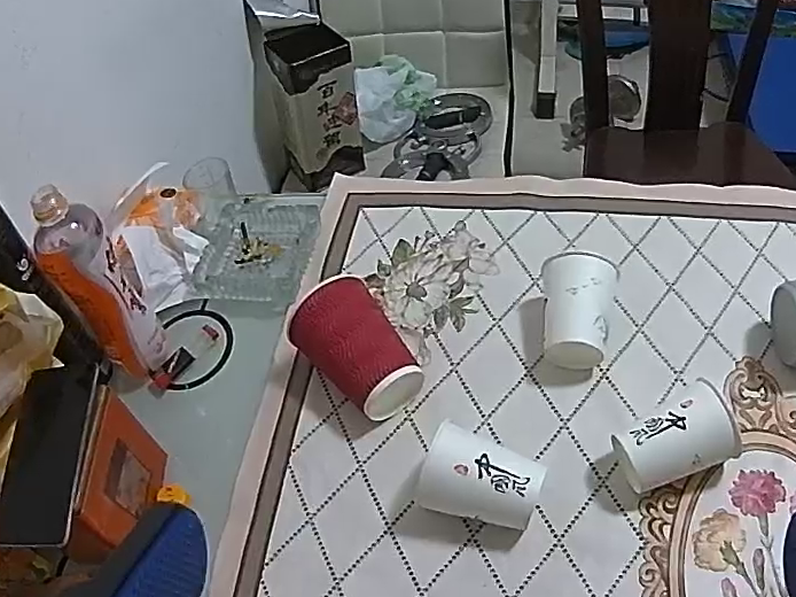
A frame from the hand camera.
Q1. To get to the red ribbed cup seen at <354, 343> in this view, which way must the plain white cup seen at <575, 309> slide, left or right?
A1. left

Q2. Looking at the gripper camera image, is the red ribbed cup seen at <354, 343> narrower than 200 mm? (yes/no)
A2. yes

